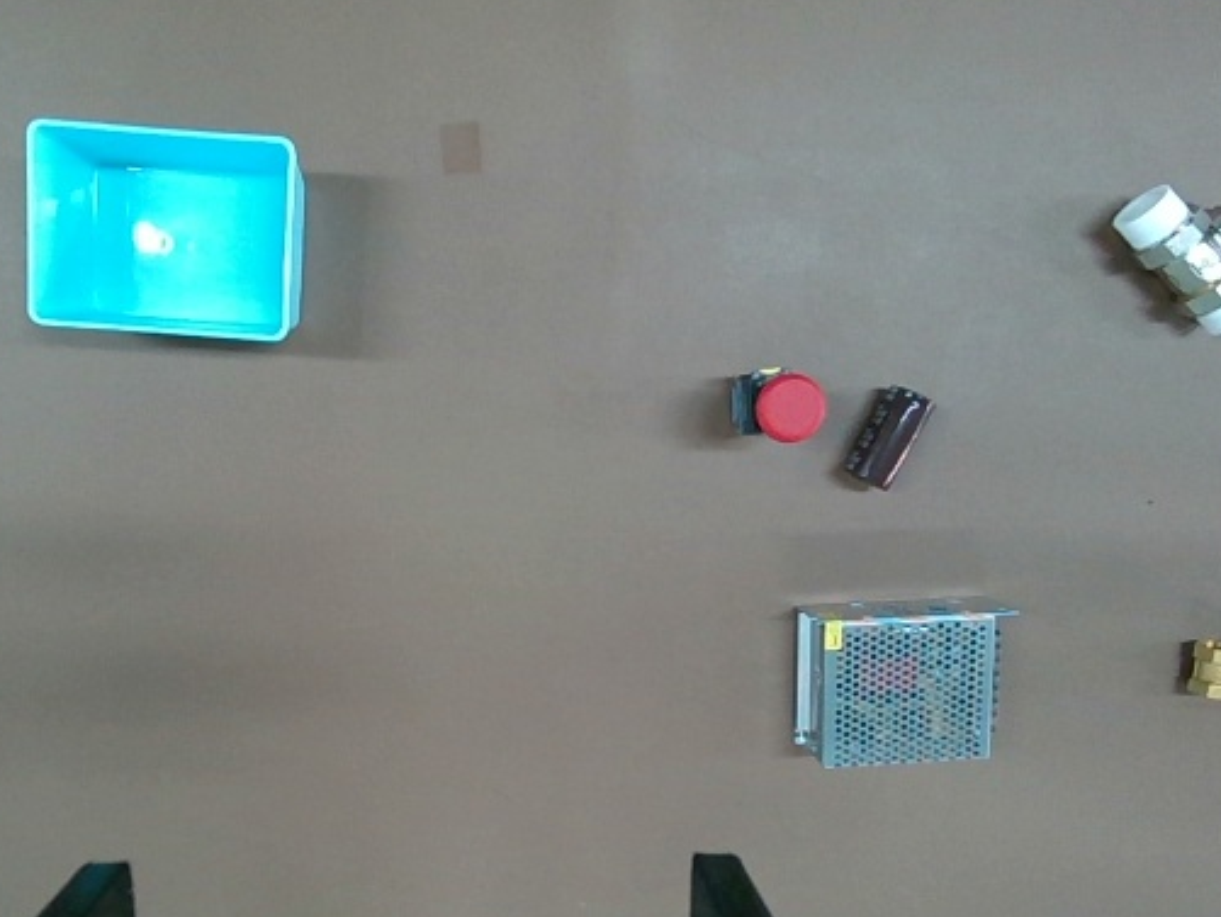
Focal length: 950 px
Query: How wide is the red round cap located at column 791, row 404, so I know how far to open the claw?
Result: 0.039 meters
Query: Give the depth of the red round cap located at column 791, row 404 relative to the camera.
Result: 0.523 meters
